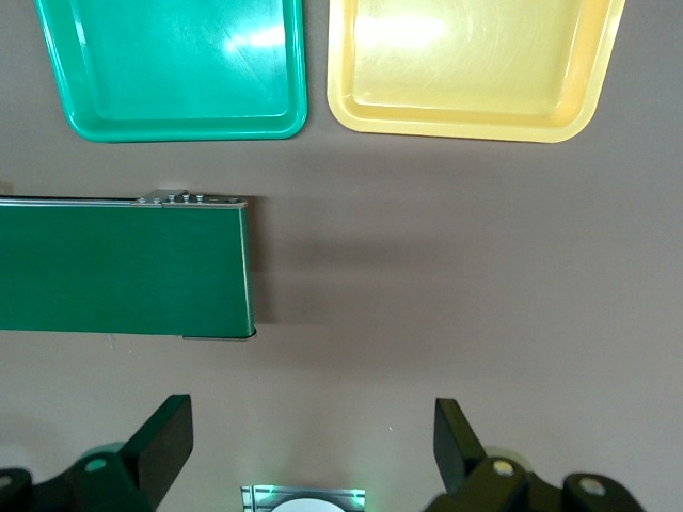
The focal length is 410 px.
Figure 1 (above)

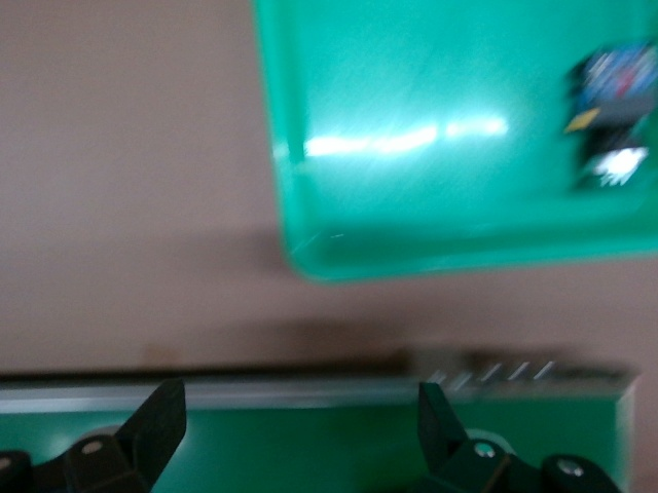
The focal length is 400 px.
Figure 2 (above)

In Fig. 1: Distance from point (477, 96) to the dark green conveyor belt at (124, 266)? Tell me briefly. Just about 41.1 cm.
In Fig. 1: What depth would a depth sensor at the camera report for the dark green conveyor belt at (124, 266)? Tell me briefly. That's 43.6 cm.
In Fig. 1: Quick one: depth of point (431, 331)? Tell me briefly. Depth: 53.4 cm.
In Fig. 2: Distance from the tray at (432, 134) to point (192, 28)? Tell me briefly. roughly 17.6 cm
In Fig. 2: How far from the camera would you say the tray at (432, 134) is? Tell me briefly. 26.1 cm, roughly.
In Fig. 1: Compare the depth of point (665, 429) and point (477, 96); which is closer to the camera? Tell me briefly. Closer: point (477, 96)
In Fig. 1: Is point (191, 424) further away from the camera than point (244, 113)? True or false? false
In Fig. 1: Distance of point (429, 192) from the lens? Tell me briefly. 46.4 cm from the camera.
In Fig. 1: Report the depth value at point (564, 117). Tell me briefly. About 41.5 cm from the camera.
